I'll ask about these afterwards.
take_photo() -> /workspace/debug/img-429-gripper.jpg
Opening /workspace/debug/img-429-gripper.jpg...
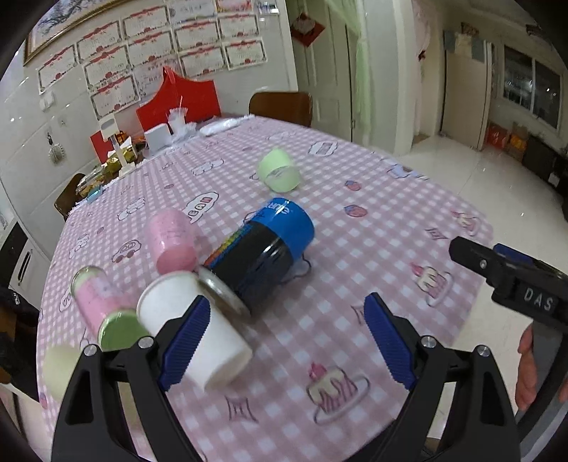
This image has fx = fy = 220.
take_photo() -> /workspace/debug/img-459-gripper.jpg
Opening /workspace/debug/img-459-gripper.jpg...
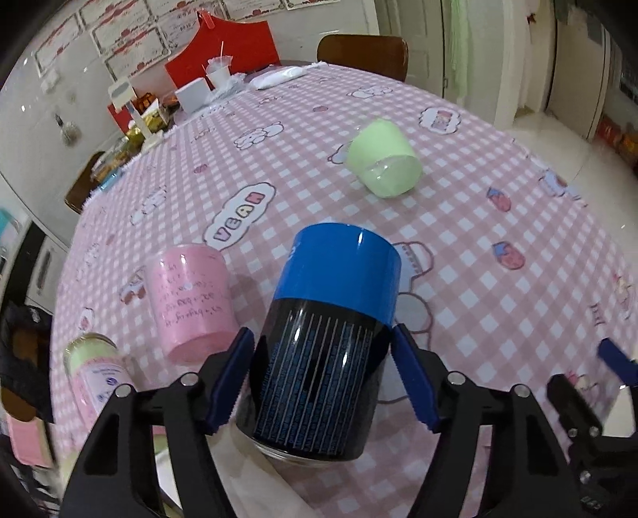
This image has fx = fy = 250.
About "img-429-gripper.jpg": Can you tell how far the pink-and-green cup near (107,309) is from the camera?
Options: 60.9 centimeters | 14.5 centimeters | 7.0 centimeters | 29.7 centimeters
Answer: 14.5 centimeters
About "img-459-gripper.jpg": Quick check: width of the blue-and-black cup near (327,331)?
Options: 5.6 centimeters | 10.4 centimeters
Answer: 5.6 centimeters
